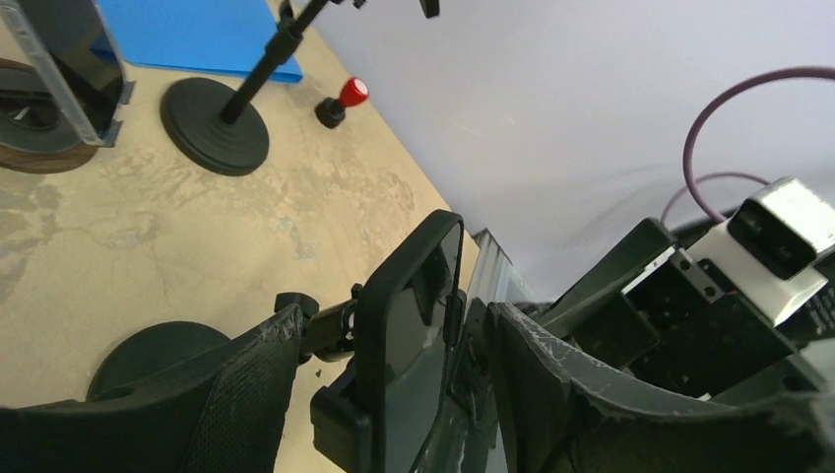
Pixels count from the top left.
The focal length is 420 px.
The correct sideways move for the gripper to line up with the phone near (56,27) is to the left.
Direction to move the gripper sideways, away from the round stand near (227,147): right.
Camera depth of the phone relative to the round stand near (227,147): closer.
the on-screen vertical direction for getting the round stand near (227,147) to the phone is up
